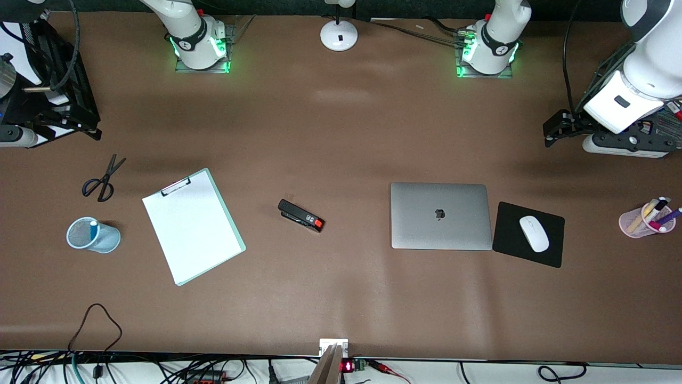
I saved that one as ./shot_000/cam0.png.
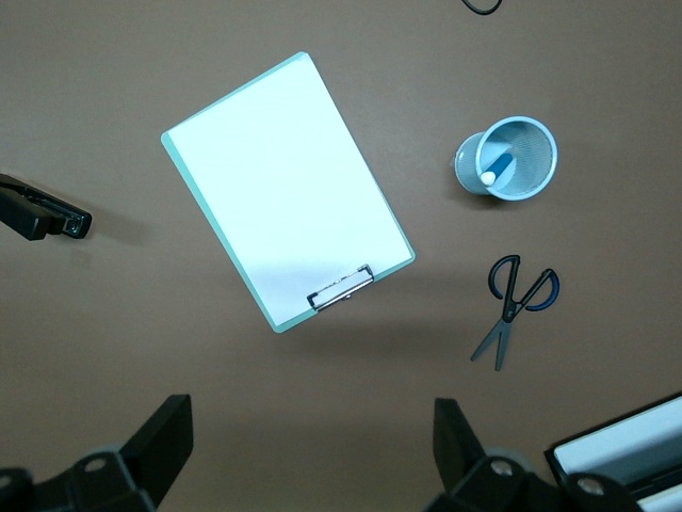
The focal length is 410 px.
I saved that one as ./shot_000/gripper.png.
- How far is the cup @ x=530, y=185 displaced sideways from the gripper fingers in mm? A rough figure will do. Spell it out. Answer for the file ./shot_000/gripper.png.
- right two hundred twenty-eight millimetres
